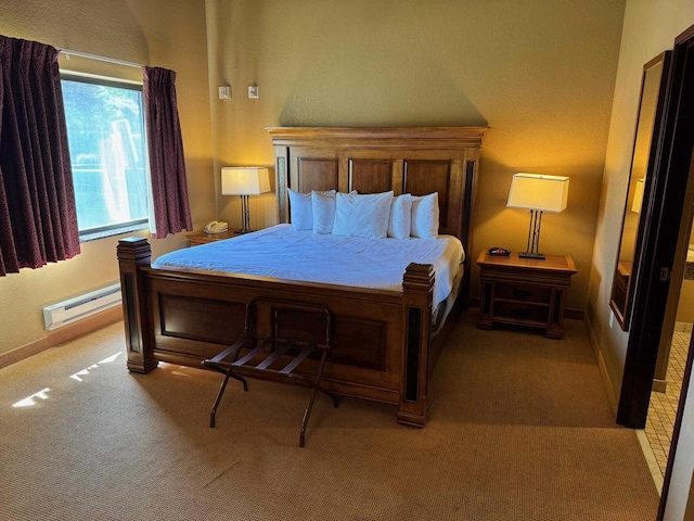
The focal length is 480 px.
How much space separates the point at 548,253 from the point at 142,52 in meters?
3.92

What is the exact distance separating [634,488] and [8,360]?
146 inches

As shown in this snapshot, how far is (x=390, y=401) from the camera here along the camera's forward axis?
2.58m

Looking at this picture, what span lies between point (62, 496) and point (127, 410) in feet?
2.17

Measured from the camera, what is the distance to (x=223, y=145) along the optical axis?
503cm

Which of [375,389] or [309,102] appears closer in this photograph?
[375,389]

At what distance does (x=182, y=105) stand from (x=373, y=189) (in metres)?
2.03

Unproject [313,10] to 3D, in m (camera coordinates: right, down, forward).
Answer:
(-0.31, -2.31, 4.41)

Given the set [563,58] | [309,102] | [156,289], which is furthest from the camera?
[309,102]

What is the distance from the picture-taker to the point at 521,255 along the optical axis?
3.96 meters

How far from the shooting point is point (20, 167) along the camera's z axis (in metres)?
3.01

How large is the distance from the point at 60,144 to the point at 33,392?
65.0 inches

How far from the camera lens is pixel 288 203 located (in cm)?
471

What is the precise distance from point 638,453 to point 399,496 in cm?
123

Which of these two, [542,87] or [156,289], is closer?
[156,289]

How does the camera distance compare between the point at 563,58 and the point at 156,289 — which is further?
the point at 563,58

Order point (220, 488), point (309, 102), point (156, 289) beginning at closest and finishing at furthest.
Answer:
point (220, 488) < point (156, 289) < point (309, 102)

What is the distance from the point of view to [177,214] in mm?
4508

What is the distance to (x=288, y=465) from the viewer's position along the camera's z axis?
2201 mm

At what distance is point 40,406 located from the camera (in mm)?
2689

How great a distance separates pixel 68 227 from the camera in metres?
3.45

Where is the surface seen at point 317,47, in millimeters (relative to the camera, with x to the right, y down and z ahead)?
(-280, -2004, 4480)

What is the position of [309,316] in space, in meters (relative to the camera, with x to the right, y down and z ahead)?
(-0.21, 0.31, 2.68)
